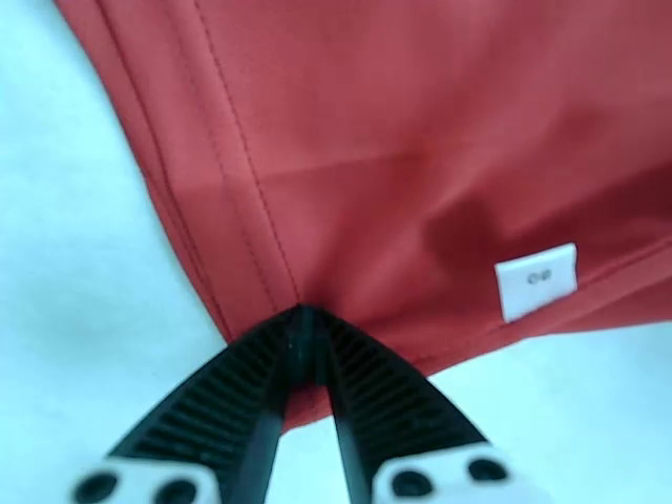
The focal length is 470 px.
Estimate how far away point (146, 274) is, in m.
0.12
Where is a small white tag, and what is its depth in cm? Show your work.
Position in the image: (532, 280)
Edge pixels: (500, 293), (575, 272)
Span in the image = √((575 − 500)² + (293 − 272)²) = 78 px
Real span ≈ 1.9 cm
Depth = focal length × real span ÷ span in the image = 470 × 1.9 ÷ 78 = 11.4 cm
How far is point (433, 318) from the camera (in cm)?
12.4
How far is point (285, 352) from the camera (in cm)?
10.8
